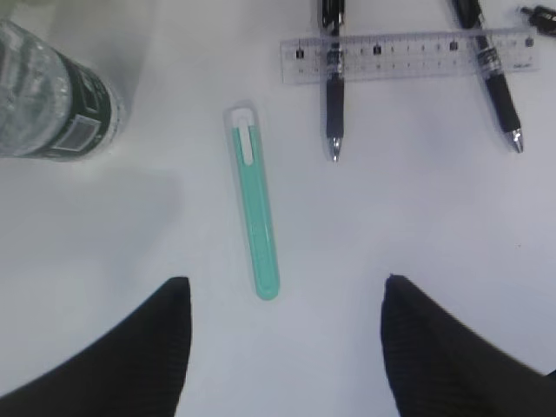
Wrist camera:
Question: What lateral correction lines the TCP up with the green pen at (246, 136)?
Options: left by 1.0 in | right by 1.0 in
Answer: left by 1.0 in

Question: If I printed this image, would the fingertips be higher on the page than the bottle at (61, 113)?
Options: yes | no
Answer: no

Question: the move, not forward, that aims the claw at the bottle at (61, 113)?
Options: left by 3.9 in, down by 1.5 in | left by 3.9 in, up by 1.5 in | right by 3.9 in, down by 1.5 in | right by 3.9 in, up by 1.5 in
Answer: left by 3.9 in, up by 1.5 in

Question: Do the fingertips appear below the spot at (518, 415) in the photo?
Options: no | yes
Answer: no

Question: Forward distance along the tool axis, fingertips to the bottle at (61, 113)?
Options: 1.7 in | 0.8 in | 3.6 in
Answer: 3.6 in

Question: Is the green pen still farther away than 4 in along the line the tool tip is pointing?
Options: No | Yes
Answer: Yes

